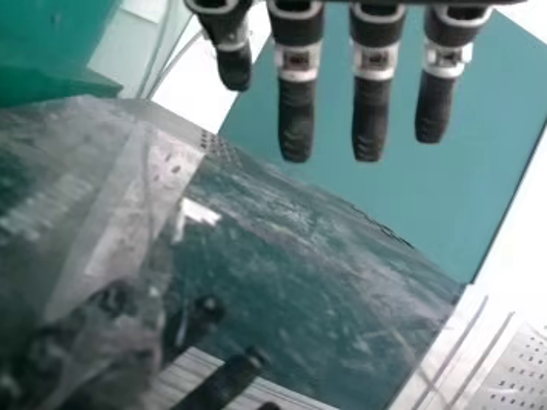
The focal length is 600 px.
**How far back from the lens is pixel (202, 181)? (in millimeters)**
roughly 254 millimeters

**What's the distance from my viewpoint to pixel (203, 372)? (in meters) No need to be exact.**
roughly 0.10 meters

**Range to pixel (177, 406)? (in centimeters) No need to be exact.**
roughly 9 centimeters

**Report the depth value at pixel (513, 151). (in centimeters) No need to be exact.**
roughly 86 centimeters

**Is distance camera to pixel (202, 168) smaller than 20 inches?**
yes

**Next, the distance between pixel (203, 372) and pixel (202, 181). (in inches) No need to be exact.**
roughly 6 inches

